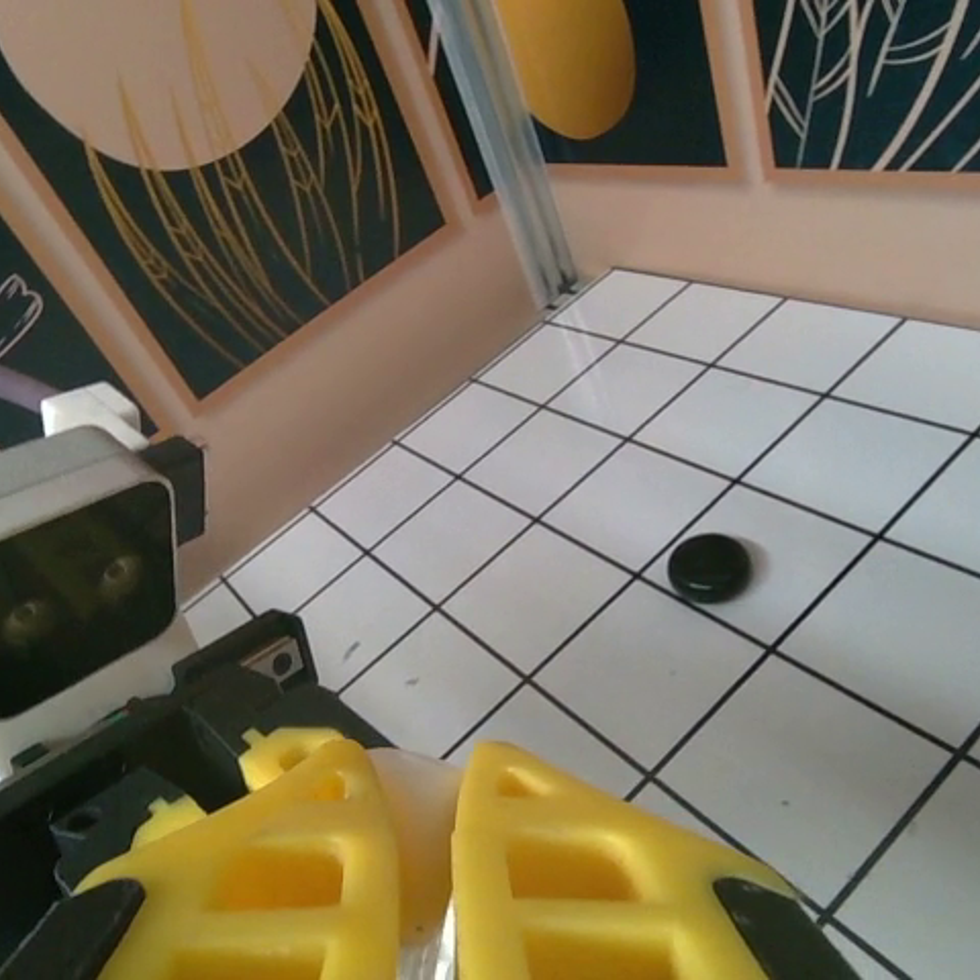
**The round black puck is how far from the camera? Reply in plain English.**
487 mm.

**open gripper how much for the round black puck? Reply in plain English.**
I'd say 47 mm.

